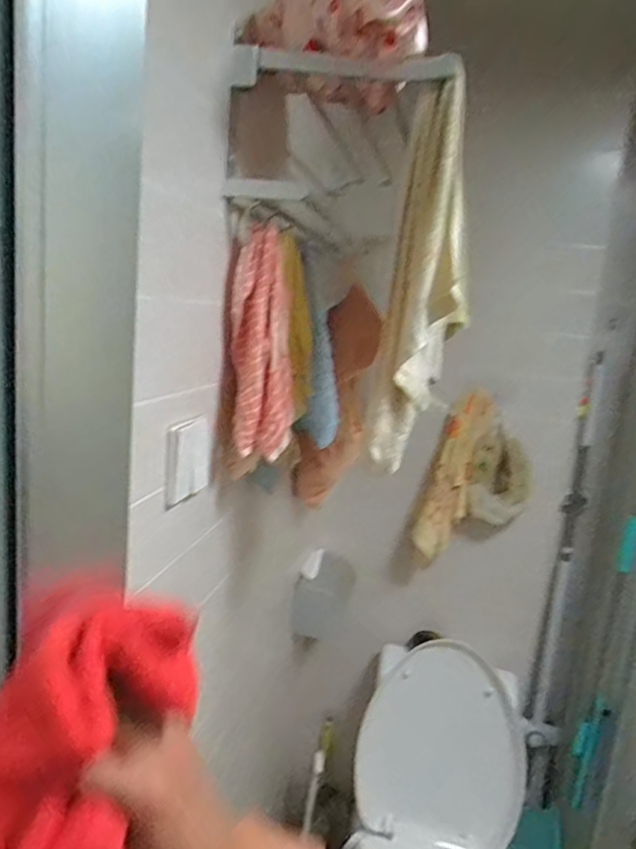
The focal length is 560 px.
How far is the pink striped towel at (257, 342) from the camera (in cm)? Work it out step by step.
Edges: (260, 226), (263, 460)
True size ≈ 30.1 cm
Size in pixels = √((263 − 260)² + (460 − 226)²) = 234 px
Depth = focal length × true size / size in pixels = 560 × 30.1 / 234 = 72.0 cm
